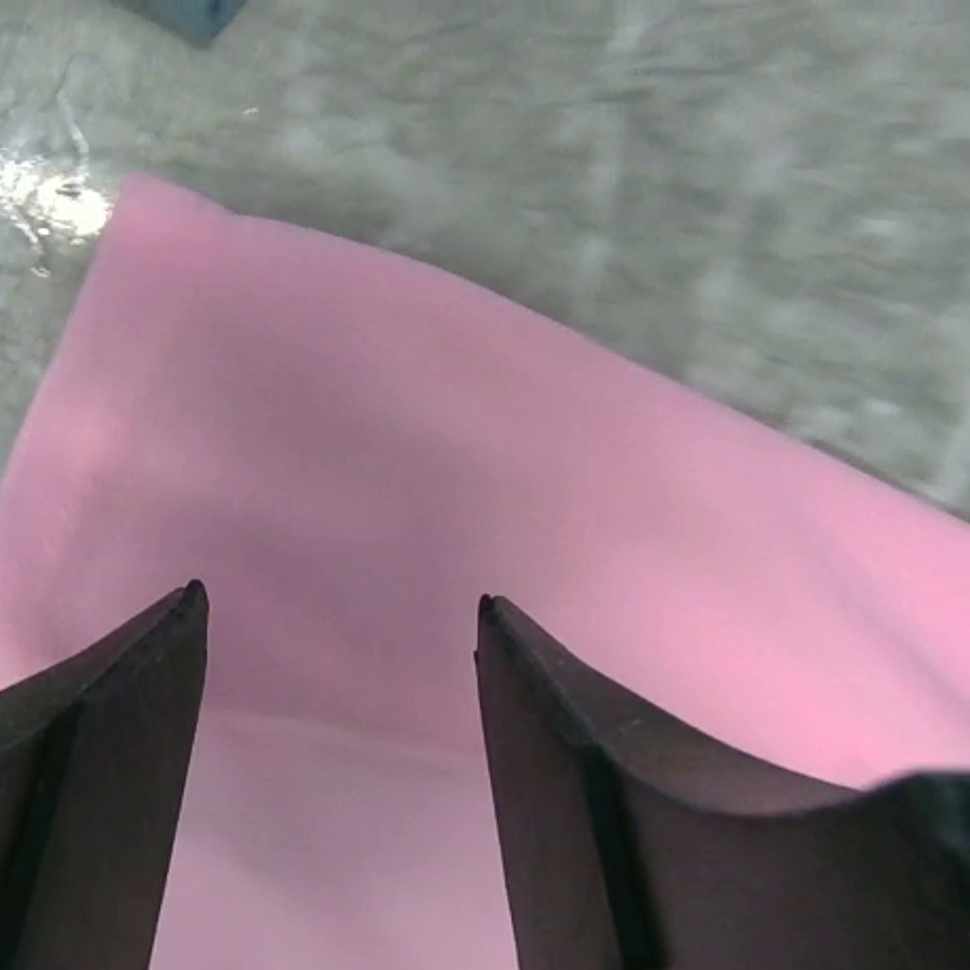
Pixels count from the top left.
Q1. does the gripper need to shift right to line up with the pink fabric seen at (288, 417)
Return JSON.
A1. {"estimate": false}

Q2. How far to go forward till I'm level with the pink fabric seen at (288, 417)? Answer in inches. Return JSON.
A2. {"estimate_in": 1.7}

